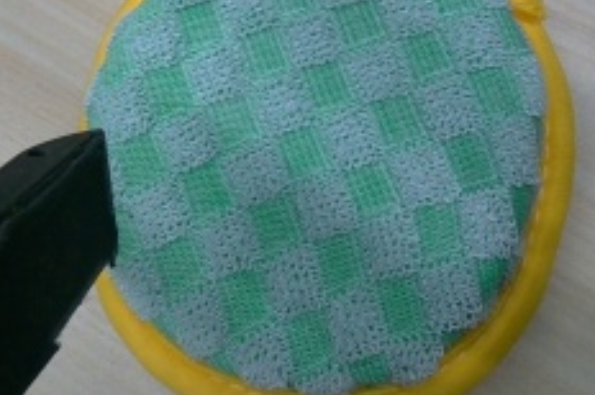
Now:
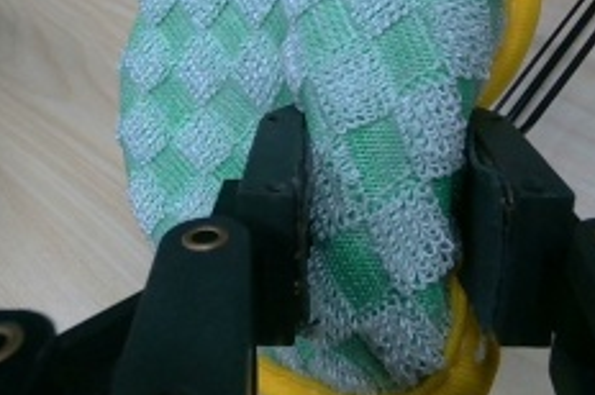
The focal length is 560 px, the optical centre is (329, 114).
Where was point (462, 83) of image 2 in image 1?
moved
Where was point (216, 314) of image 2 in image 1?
on the gripper
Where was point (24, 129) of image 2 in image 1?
out of view
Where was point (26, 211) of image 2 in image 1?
out of view
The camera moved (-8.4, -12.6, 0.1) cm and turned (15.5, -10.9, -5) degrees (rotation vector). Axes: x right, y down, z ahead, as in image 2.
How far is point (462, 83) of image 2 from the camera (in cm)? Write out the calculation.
Same point in image 1: it moved, so can't triangulate
Estimated depth ~ 8.4 cm
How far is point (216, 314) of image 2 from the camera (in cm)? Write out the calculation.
Same point in image 1: it moves with the camera, so can't triangulate
Estimated depth ~ 5.7 cm
